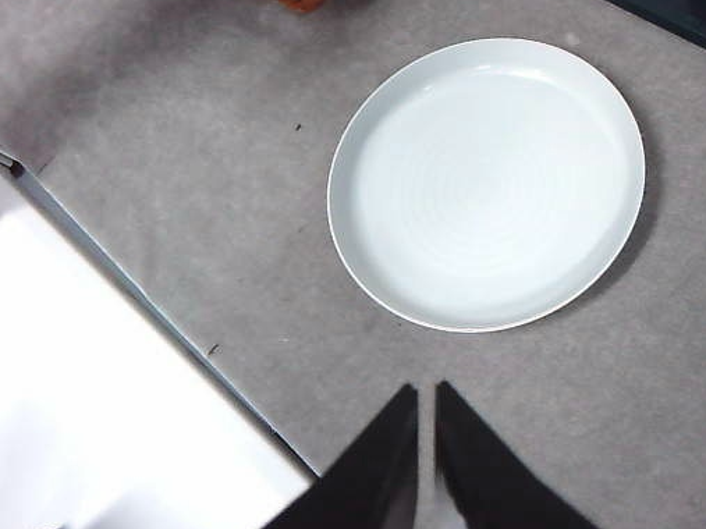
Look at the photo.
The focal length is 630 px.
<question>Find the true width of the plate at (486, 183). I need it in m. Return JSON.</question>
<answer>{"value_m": 0.184}</answer>
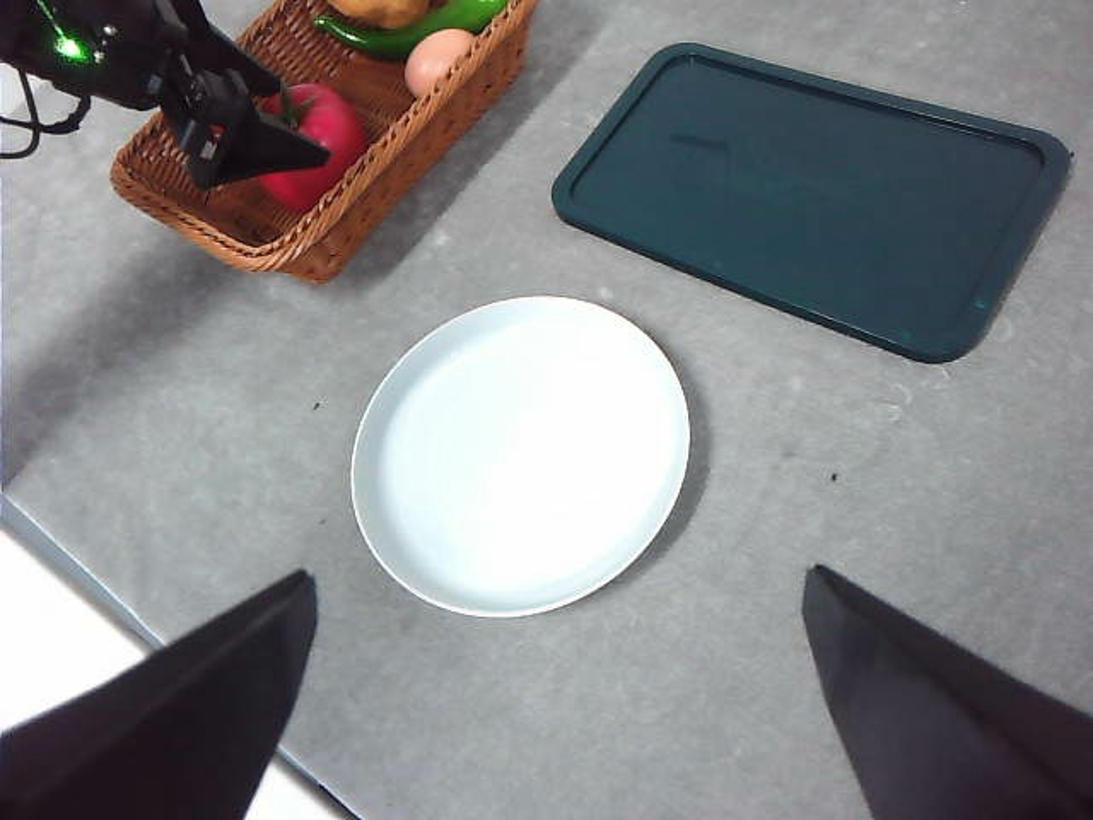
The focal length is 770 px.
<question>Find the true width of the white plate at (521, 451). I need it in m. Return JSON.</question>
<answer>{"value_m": 0.184}</answer>
